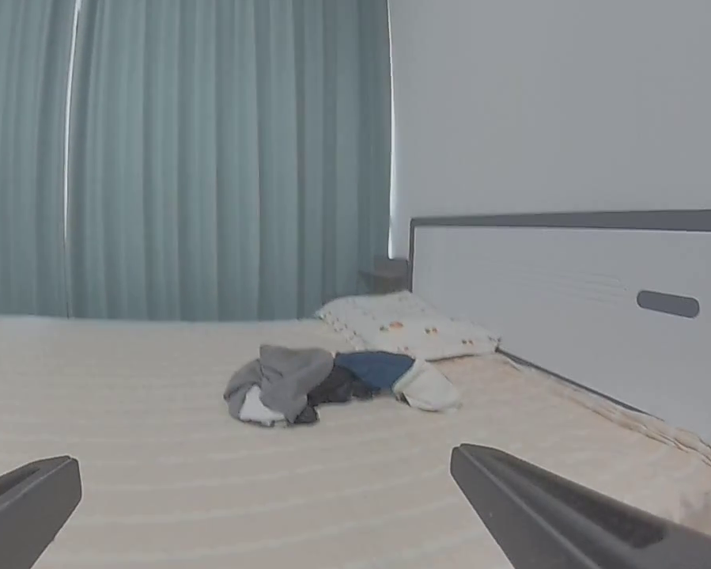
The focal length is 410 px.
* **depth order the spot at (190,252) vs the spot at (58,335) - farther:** The spot at (190,252)
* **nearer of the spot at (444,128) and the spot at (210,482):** The spot at (210,482)
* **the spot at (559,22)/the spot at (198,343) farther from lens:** The spot at (198,343)
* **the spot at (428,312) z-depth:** 1.6 m
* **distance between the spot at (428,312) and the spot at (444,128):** 0.7 m
